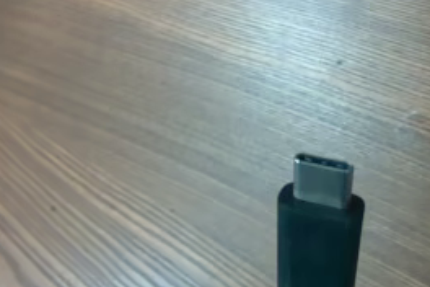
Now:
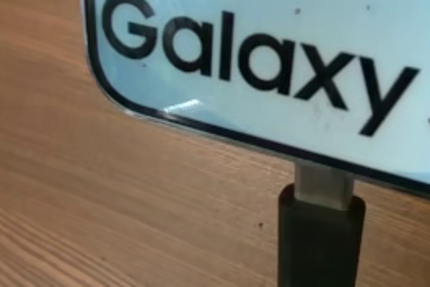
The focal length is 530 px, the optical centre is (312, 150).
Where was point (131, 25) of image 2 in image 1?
moved
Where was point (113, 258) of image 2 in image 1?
[181, 210]
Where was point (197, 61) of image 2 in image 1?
moved
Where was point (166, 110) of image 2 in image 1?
moved
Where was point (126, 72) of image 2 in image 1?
moved
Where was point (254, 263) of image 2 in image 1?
hidden
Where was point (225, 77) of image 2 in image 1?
moved
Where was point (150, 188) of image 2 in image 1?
[219, 144]
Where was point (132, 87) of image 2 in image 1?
moved
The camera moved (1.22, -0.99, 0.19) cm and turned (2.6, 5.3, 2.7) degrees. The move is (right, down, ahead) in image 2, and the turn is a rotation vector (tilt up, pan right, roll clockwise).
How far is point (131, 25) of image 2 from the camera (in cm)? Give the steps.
In image 1: it moved, so can't triangulate
Depth ≈ 6.6 cm
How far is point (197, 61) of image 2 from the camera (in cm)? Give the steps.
In image 1: it moved, so can't triangulate
Depth ≈ 6.5 cm
